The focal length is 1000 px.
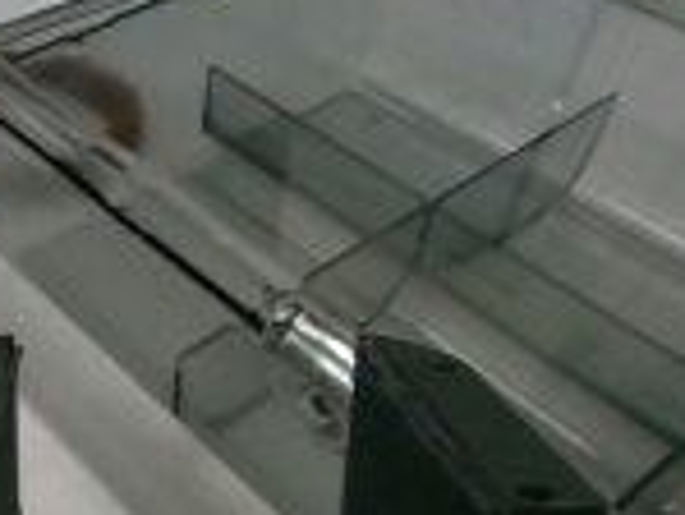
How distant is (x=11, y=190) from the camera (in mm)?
173

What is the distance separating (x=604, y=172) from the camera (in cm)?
23.8

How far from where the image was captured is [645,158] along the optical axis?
231 mm

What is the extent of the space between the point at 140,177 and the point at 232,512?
0.057m

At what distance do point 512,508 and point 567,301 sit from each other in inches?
5.56

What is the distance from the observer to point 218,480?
0.168m

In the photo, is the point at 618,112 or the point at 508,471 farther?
the point at 618,112

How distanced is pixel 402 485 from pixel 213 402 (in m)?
0.071

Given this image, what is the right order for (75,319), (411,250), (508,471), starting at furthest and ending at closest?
(411,250) → (75,319) → (508,471)

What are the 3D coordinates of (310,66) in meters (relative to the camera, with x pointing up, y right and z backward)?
(0.045, -0.009, -0.248)

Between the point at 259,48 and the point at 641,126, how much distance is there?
81 millimetres

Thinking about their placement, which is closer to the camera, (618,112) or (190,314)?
(190,314)

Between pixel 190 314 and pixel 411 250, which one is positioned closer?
pixel 190 314

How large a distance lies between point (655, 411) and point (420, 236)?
0.165 ft

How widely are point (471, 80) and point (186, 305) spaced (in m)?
0.127

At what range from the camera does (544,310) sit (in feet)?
0.681

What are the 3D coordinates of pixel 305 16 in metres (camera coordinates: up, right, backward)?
(0.054, -0.010, -0.236)

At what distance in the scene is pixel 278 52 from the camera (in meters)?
0.236

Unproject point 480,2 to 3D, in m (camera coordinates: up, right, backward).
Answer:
(0.056, 0.029, -0.242)

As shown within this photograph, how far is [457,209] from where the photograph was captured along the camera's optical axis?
0.202 metres

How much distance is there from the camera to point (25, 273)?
186 mm

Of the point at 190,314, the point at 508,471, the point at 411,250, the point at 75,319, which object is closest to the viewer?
the point at 508,471

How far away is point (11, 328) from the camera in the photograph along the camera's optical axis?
18.6 centimetres
